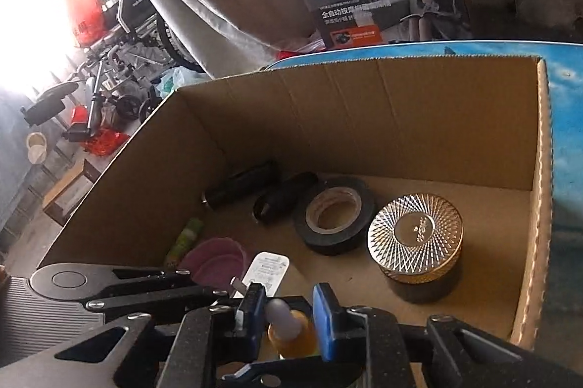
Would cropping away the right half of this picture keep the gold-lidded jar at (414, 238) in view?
No.
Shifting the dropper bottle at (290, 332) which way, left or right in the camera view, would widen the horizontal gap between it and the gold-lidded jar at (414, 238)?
Left.
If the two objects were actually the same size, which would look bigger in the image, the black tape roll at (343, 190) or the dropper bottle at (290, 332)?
The dropper bottle.
